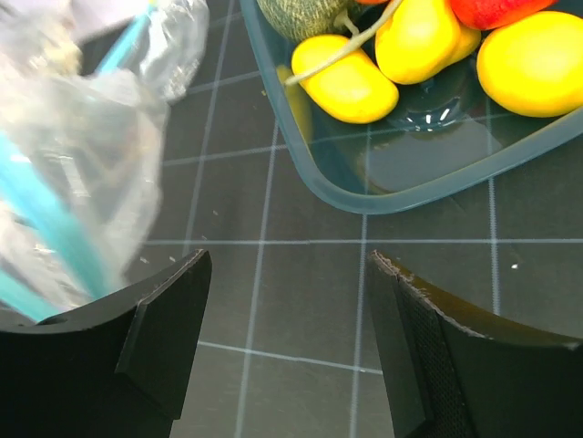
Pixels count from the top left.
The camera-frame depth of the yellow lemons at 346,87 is 31.7 cm.
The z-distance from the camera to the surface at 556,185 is 26.6 cm.
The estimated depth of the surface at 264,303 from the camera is 35.1 cm.
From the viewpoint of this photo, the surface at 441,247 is 29.1 cm away.
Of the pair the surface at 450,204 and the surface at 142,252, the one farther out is the surface at 142,252.
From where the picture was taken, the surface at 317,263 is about 33.7 cm away.
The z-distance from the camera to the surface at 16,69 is 54.6 cm.
